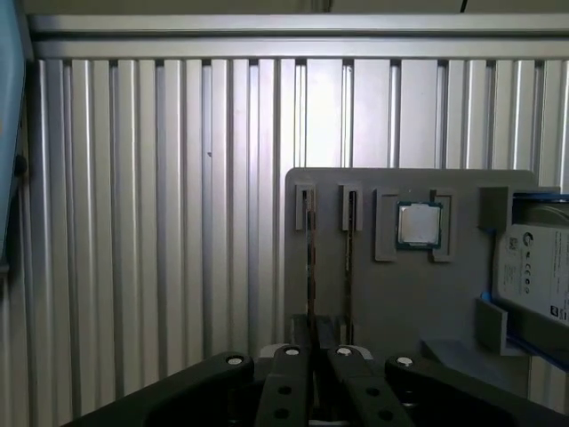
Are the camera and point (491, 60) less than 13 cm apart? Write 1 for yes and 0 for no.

0

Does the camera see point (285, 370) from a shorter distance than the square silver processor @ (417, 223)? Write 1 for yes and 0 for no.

1

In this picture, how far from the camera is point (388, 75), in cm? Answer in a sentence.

The camera is separated from point (388, 75) by 28.9 cm.

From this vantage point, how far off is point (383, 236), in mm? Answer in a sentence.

The camera is separated from point (383, 236) by 281 mm.

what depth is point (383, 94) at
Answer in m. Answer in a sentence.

The distance from the camera to point (383, 94) is 0.289 m.

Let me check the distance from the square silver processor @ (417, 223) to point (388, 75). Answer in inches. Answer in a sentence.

Between the square silver processor @ (417, 223) and point (388, 75), the distance is 4.9 in.

